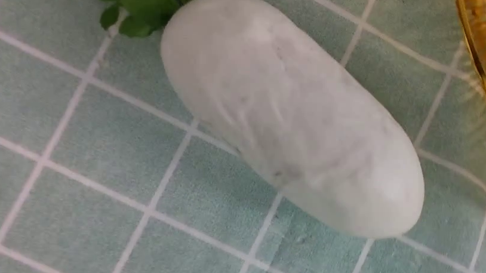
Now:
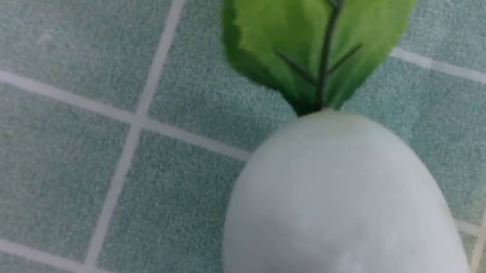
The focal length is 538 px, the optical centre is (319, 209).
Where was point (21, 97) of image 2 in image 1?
out of view
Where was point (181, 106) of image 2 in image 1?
out of view
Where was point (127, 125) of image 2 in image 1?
out of view
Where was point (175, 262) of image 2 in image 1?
out of view
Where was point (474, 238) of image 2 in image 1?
out of view
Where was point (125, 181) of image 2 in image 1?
out of view
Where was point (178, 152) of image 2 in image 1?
out of view
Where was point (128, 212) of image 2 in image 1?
out of view
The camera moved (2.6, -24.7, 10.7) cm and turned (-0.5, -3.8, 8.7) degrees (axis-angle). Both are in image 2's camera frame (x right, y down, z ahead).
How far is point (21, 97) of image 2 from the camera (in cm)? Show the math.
In image 1: out of view, so can't triangulate
Depth ~ 14.0 cm
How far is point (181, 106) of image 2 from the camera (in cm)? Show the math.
In image 1: out of view, so can't triangulate
Depth ~ 14.5 cm
